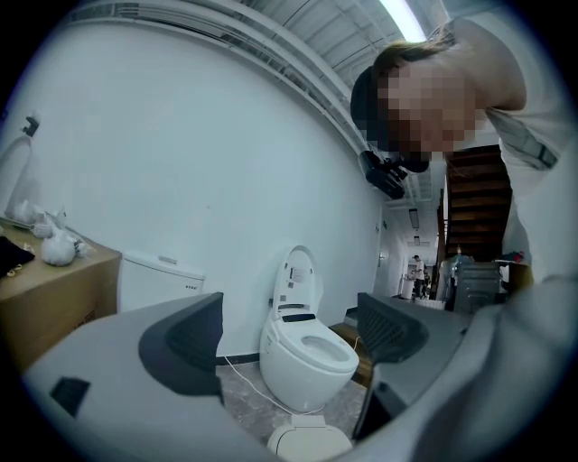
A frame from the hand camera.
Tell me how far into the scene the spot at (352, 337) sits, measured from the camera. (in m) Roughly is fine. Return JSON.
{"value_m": 1.13}
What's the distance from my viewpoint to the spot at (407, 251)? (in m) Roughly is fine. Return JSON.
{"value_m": 4.68}
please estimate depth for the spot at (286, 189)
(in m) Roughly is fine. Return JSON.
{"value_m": 1.05}
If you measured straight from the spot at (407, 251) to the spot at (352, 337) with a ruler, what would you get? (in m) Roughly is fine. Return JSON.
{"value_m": 5.58}
